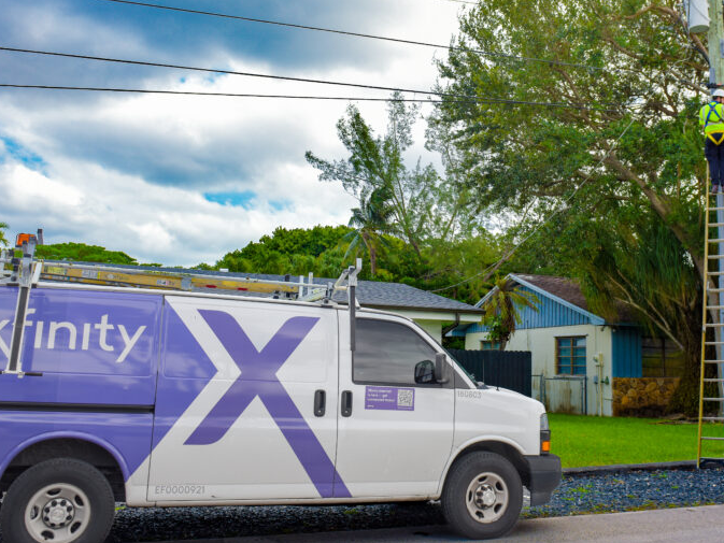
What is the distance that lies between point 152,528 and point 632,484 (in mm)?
6181

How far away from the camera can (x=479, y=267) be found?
3909 centimetres

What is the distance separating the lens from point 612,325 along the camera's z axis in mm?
23616

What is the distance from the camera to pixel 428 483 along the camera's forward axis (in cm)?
724

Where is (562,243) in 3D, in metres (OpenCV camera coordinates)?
(5.55, -0.77, 21.43)

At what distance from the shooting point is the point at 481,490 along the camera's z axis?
7.39m

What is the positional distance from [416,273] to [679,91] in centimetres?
2524

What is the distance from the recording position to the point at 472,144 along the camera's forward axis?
24209 millimetres

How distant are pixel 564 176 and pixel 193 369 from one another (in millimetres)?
16301

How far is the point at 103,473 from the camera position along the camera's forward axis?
21.4 ft

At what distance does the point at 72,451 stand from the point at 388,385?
105 inches

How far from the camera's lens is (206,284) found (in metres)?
7.23

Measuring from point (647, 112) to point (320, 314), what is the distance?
18.2 meters

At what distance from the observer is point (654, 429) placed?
18.2 metres

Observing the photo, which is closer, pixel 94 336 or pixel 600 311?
pixel 94 336

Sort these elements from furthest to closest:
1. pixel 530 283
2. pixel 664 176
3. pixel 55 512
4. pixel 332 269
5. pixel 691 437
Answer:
pixel 332 269 → pixel 530 283 → pixel 664 176 → pixel 691 437 → pixel 55 512

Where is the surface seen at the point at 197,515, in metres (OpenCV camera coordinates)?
(-1.68, 2.51, 8.36)

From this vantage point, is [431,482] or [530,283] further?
[530,283]

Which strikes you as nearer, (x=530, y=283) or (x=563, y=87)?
(x=563, y=87)

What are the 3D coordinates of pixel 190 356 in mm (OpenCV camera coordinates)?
(-1410, 701, 6694)

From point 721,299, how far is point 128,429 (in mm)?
10315

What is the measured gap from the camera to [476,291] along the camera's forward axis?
37318 mm

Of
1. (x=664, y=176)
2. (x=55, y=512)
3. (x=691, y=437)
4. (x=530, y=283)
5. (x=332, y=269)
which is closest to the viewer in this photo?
(x=55, y=512)
